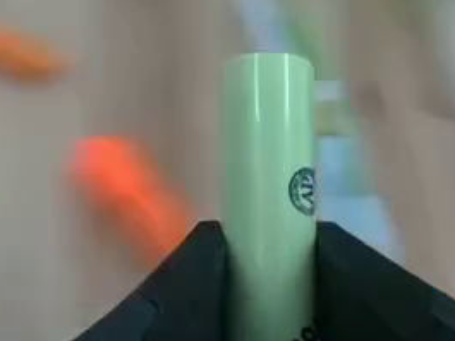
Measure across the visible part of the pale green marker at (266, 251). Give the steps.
True size: about 1.4 cm
Edges: (229, 252), (313, 251)
Size in pixels = sqrt((313 - 229)^2 + (252 - 251)^2) = 84 px
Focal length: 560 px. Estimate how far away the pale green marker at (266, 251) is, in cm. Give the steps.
Depth = focal length * true size / size in pixels = 560 * 1.4 / 84 = 9.3 cm
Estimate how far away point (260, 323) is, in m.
0.090
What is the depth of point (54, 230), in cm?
19.5
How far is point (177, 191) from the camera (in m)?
0.220
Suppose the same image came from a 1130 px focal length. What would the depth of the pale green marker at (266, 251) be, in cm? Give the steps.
Depth = focal length * true size / size in pixels = 1130 * 1.4 / 84 = 18.8 cm
